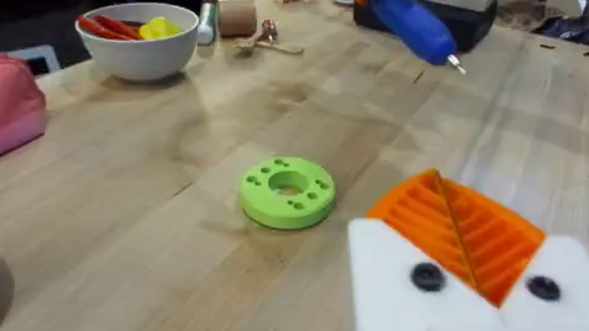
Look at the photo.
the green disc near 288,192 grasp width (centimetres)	8.5
